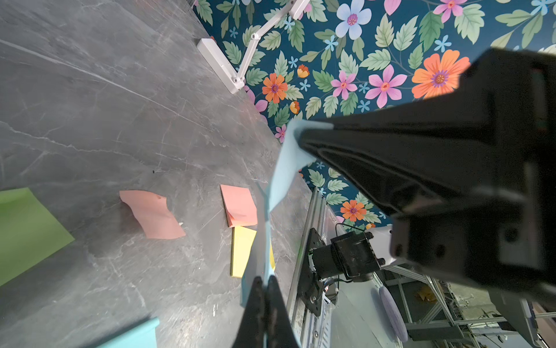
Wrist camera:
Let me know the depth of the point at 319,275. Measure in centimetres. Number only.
42.4

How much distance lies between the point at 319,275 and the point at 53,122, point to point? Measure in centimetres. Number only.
47.9

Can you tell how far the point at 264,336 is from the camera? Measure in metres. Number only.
0.062

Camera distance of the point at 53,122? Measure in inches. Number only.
8.1

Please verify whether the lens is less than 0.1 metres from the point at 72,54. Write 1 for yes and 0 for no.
0

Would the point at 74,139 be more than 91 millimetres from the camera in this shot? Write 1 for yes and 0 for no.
1

